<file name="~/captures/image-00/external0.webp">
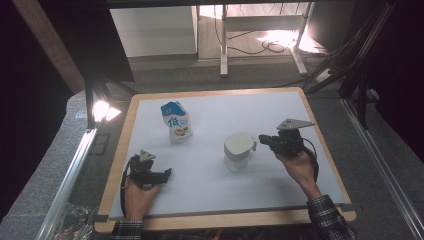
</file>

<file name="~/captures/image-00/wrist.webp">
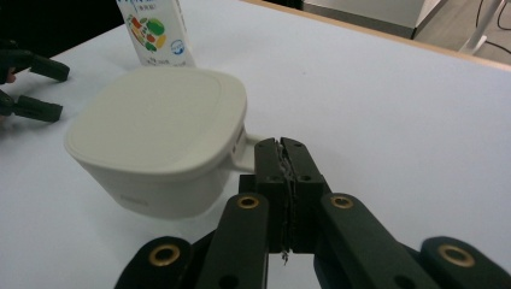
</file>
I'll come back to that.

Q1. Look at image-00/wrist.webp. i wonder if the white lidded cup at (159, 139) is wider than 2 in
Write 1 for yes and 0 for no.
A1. 1

